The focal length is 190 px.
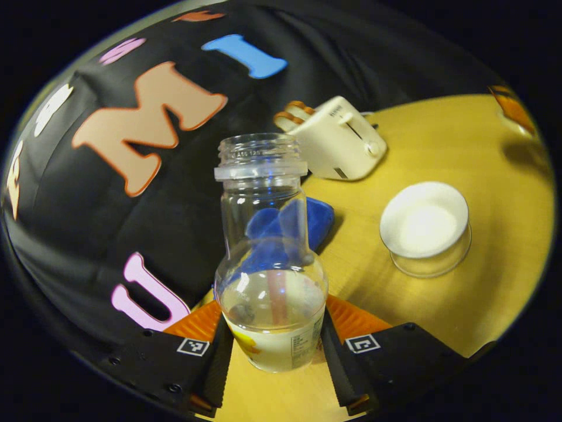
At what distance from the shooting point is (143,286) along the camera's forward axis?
379 millimetres

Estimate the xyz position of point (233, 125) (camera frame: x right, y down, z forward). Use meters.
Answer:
(-0.123, -0.260, 0.440)

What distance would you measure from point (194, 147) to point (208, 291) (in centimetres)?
45.6

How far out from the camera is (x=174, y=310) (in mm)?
394

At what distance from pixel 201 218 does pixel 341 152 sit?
37.5 cm

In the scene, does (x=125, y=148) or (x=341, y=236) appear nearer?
(x=341, y=236)

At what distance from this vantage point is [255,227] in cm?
7.9

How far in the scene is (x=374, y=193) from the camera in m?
0.280

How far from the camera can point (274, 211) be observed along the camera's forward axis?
0.255 ft

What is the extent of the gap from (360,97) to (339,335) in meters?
0.796

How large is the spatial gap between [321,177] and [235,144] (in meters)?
0.427

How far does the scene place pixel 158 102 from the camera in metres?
0.336

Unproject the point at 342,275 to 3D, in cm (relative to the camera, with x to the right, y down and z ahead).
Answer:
(7.3, 8.5, 20.1)

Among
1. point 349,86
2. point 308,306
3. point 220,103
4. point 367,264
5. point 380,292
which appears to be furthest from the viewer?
point 349,86

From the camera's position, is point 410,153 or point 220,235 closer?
point 410,153

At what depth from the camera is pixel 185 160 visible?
1.369 ft

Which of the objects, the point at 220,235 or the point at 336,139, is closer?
the point at 336,139

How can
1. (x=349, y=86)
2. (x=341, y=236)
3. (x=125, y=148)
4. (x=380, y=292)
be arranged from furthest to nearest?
(x=349, y=86)
(x=125, y=148)
(x=341, y=236)
(x=380, y=292)

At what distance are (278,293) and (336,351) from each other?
0.044 metres

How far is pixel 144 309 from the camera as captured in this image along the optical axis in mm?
364

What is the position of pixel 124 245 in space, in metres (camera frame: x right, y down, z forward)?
(-0.420, 0.104, 0.367)

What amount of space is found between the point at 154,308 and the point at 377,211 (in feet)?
2.017

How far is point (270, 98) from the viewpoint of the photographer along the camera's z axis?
447 millimetres
